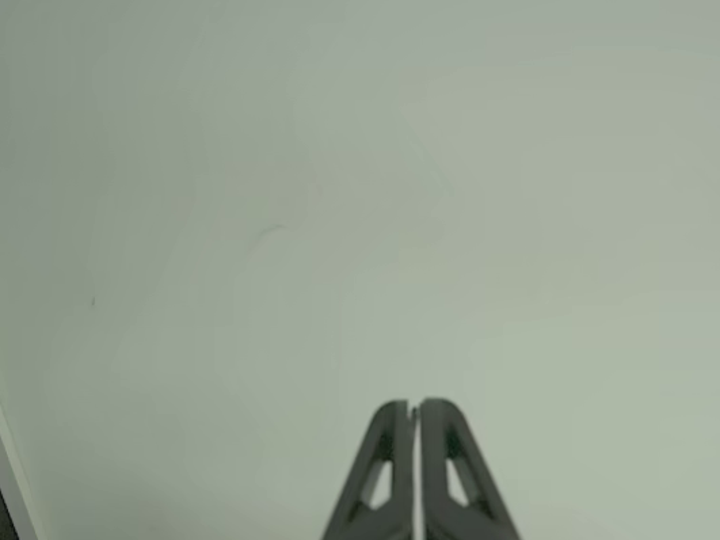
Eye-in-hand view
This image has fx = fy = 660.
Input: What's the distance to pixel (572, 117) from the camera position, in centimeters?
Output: 55.8 cm.
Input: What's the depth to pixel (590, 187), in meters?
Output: 0.575 m.
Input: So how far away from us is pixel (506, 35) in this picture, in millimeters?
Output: 541 mm.
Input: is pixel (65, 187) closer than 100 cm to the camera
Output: Yes.
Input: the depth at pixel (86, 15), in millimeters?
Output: 558 mm.
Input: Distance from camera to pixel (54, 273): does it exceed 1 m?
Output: No.
